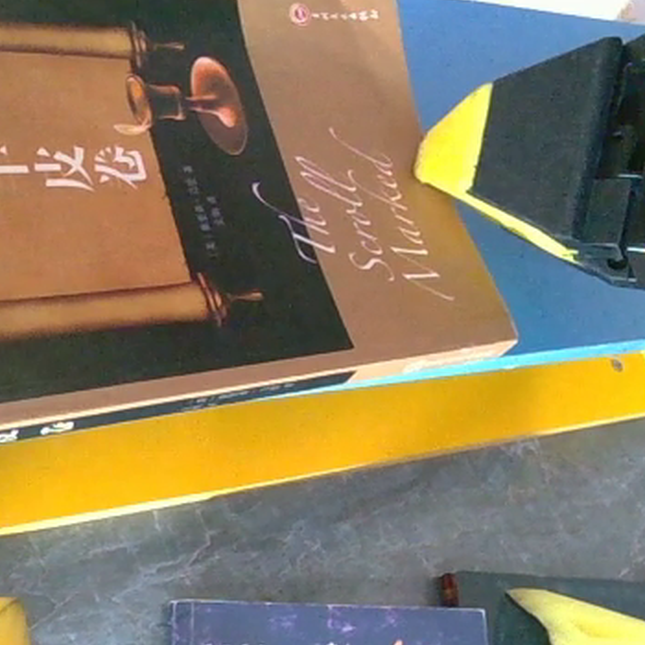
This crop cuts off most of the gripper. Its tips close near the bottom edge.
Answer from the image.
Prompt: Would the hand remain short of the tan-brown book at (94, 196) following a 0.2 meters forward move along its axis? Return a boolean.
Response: False

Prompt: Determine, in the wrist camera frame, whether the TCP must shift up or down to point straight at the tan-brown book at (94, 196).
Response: Up

